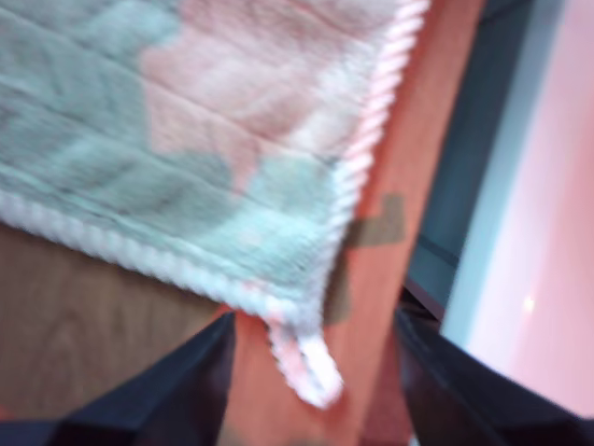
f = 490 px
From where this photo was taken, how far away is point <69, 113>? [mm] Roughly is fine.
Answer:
About 151 millimetres.
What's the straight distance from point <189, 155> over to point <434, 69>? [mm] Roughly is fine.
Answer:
About 90 millimetres.
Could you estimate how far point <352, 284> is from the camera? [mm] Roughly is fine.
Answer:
About 180 millimetres.
